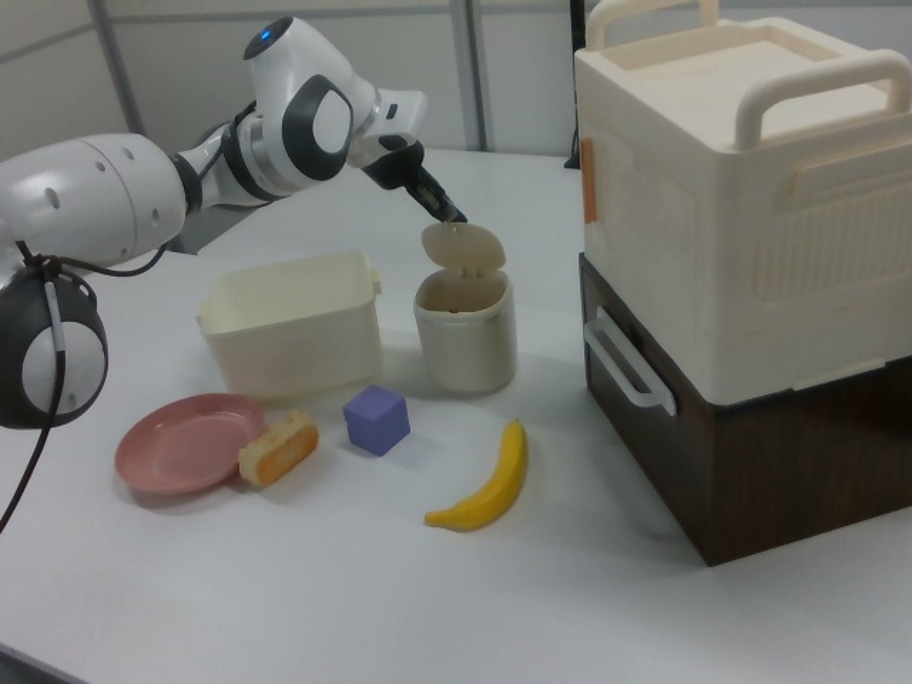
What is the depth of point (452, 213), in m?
1.137
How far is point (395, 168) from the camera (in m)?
1.037
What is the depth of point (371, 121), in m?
0.985
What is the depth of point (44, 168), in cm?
67.0
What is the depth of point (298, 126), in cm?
88.4
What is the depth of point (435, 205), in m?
1.062
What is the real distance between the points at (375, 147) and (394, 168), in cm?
4.9
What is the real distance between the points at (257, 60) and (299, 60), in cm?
4.4
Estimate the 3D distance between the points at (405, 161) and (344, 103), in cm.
13.0
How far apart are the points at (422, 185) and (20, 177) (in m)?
0.505
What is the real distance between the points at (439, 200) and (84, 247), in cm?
47.5
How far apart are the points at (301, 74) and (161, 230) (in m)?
0.265
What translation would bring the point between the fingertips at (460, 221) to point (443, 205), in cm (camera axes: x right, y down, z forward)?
-2.2, -0.6, -9.6
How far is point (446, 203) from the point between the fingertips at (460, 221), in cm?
9.9
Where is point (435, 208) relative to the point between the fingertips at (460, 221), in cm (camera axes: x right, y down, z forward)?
-3.2, -0.2, -10.2
